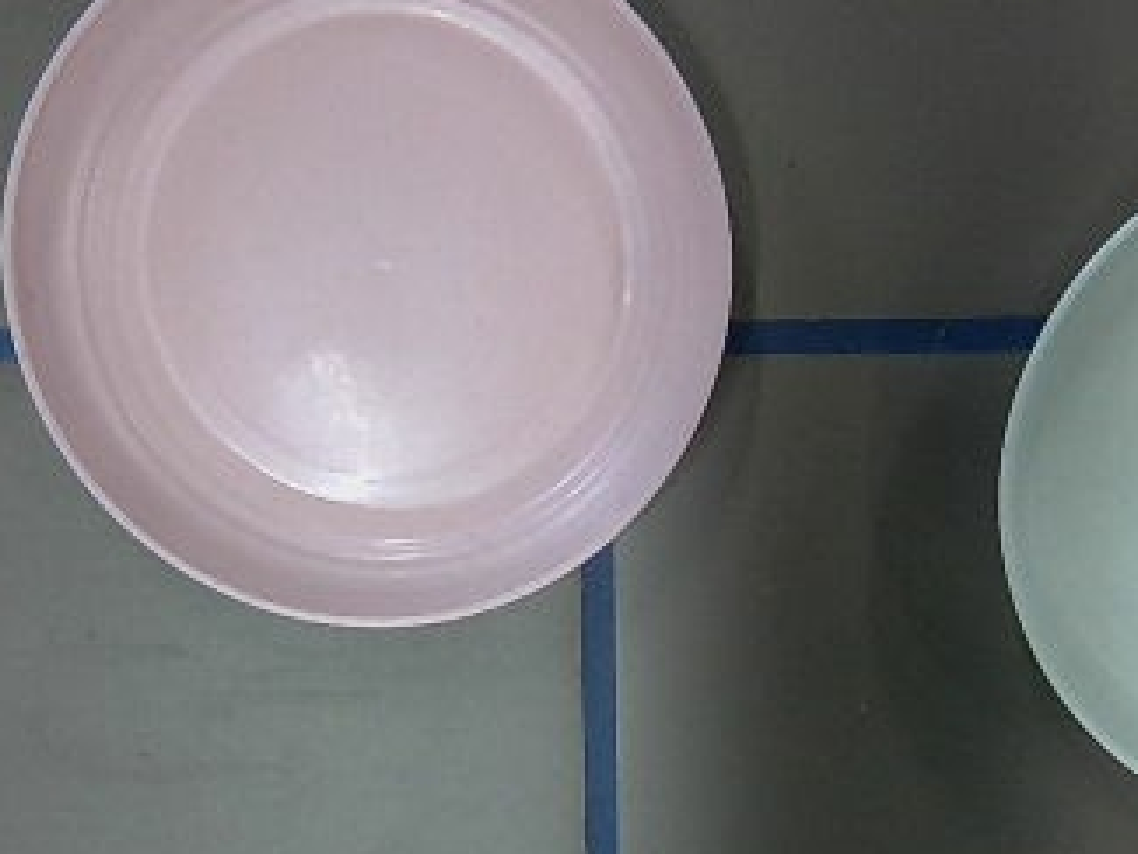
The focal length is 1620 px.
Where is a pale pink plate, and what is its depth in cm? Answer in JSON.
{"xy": [365, 208], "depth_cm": 46.7}
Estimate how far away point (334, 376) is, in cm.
47.4
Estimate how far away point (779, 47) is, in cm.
46.3
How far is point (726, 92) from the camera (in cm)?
46.6
